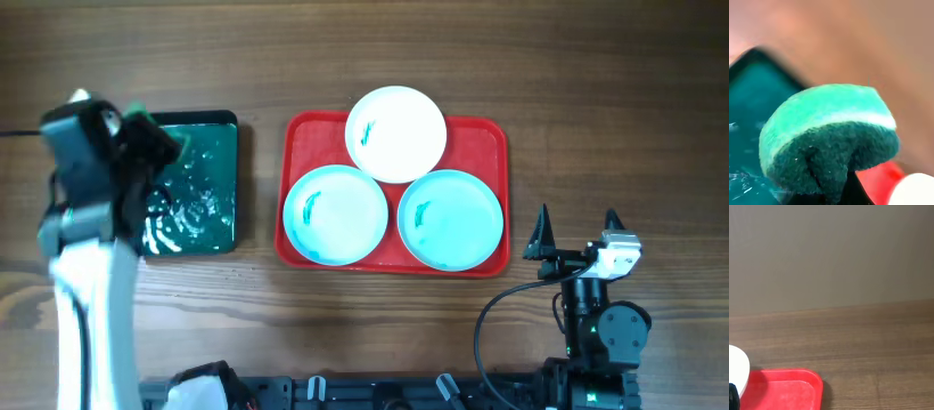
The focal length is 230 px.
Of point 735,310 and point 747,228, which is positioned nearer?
point 747,228

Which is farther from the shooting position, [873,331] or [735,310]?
[735,310]

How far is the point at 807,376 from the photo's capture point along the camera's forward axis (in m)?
0.368

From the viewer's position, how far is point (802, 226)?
0.545m

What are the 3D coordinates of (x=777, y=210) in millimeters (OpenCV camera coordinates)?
(-121, -222, 531)

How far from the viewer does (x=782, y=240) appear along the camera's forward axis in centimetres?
55.9

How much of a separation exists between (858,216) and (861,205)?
0.025 meters

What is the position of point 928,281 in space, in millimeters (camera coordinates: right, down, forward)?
(263, -69, 597)

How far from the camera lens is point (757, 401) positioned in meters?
0.342

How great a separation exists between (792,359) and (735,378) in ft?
0.332

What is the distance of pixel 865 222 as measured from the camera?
0.540m

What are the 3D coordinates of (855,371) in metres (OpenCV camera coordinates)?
(0.041, 0.108, 0.384)

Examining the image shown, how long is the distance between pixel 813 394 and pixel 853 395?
5.9 cm

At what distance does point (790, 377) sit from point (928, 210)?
1.566 feet

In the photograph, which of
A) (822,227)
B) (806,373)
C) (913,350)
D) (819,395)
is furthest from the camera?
(822,227)

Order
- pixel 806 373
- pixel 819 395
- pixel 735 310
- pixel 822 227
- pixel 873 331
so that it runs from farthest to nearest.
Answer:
pixel 735 310 > pixel 822 227 > pixel 873 331 > pixel 806 373 > pixel 819 395

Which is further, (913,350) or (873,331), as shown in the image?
(873,331)

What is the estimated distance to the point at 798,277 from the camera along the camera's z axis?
59.7 cm

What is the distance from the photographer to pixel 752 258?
1.894 feet

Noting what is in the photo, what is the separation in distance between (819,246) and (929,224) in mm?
271

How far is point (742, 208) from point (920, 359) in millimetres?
497

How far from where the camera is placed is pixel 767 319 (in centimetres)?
60.0

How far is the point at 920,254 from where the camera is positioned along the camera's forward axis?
56.8 centimetres
